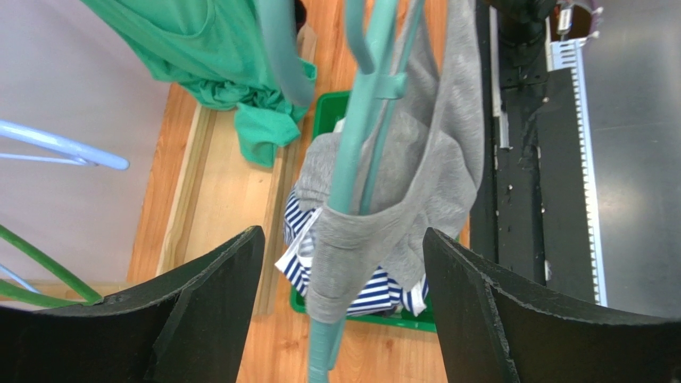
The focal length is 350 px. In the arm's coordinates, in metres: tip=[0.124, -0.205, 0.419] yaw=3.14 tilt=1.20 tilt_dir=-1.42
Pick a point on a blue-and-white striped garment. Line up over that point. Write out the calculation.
Blue-and-white striped garment: at (381, 296)
Going straight down, the gripper lands at: (347, 240)
Error right in the image ≈ -0.060 m (measured in the arm's xy plane; from this camera angle, the point appears right of the landing spot)
Error up in the image ≈ -0.020 m
Image right, in the arm's axes = (cos(yaw), sin(yaw)) = (cos(3.14), sin(3.14)) = (-1.000, 0.002)
Image up, in the arm's axes = (-sin(yaw), cos(yaw)) = (-0.002, -1.000)
Move = error right × image right + error up × image up = -0.060 × (-1.000, 0.002) + (-0.020) × (-0.002, -1.000) = (0.060, 0.020) m
Target = tip + move = (0.124, -0.205) + (0.060, 0.020) = (0.184, -0.185) m
Length of the move = √(0.060² + 0.020²) = 0.063 m
Lined up before the move (within 0.02 m)? 0.063 ≥ 0.02, so no
